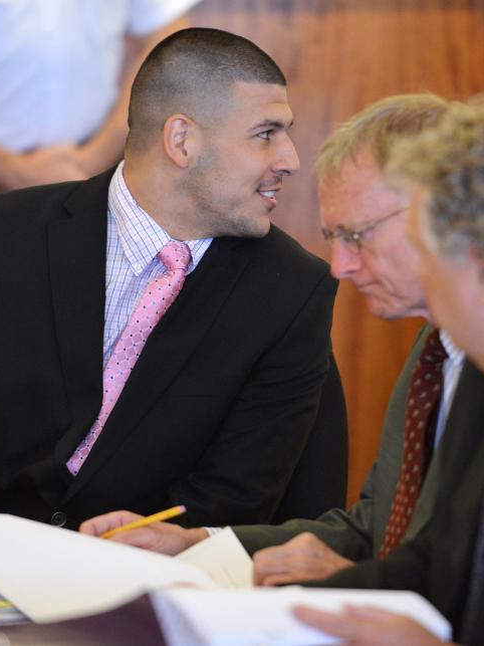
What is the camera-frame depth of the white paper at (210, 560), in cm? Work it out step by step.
Opposite edges: (212, 530), (251, 587)
Real size parallel to the image plane ≈ 6.7 cm
Size in the image = √((251 - 212)² + (587 - 530)²) = 69 px
Focal length ≈ 4480 px
Distance = focal length · real size / size in the image = 4480 · 6.7 / 69 = 435.0 cm
